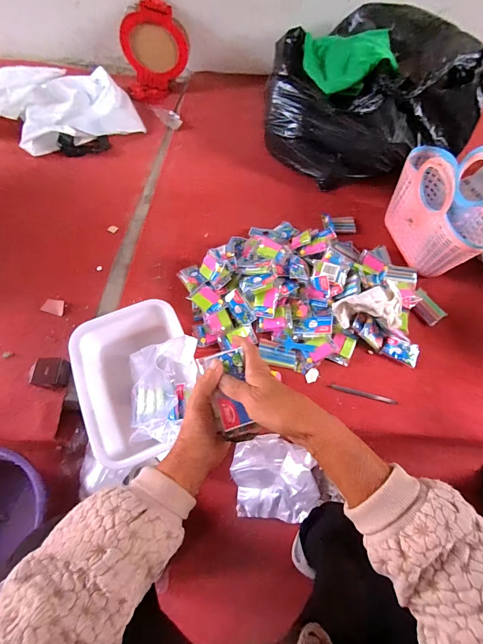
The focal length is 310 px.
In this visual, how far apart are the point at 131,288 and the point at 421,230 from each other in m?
0.690

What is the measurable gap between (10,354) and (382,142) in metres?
0.997

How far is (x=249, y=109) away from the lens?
104.8 centimetres

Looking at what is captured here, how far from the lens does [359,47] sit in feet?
2.406

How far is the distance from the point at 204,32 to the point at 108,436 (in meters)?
1.253

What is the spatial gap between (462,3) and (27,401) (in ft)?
5.740

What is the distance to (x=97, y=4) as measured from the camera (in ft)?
3.530

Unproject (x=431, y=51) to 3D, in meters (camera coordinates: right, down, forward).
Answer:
(0.480, -0.682, 0.784)

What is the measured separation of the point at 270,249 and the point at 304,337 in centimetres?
21.6

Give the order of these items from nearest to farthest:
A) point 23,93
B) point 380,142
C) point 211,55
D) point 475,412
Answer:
1. point 475,412
2. point 380,142
3. point 23,93
4. point 211,55

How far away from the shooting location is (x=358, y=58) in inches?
28.41

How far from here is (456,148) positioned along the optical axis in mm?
809

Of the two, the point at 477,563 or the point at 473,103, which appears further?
the point at 473,103

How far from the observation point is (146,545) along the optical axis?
0.883 ft

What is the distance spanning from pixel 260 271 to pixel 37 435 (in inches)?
22.60

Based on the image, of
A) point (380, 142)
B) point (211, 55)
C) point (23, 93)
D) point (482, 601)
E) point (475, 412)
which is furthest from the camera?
point (211, 55)

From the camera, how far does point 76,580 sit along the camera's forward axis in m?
0.256

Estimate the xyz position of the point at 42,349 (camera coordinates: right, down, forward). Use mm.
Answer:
(-428, 59, 667)

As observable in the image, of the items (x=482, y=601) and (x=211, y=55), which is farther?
(x=211, y=55)

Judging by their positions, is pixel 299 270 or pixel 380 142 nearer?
pixel 299 270

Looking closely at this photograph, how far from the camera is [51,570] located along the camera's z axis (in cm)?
25.9

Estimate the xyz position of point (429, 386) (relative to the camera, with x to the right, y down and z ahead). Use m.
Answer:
(0.395, 0.136, 0.652)

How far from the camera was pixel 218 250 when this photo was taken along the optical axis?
74.4 centimetres
